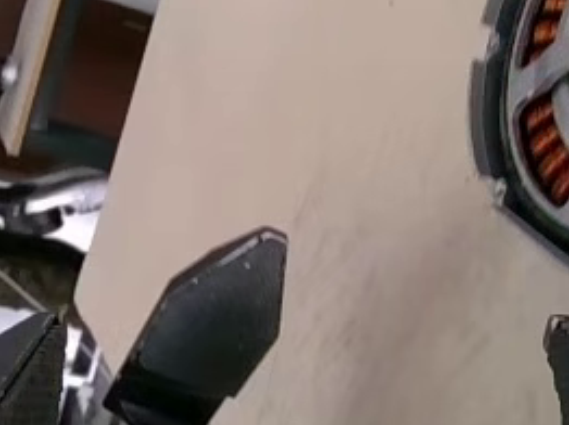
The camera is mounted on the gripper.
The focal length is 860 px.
- Out of point (207,384) and point (348,122), which is closer in?
- point (207,384)
- Measure how far point (213,298) and point (526,146) are from each other.
- 6.9 cm
- In this image, which is closer: point (326,408) or point (565,256)?
- point (565,256)
- I want to know how far point (213,298) is from the camera.
- 18.0 cm
- Note to self: check how much farther point (465,252) is from the camera than point (526,146).
- 6.7 cm
- I'd like to know the distance between point (565,256) and point (465,252).
- 8.0 cm
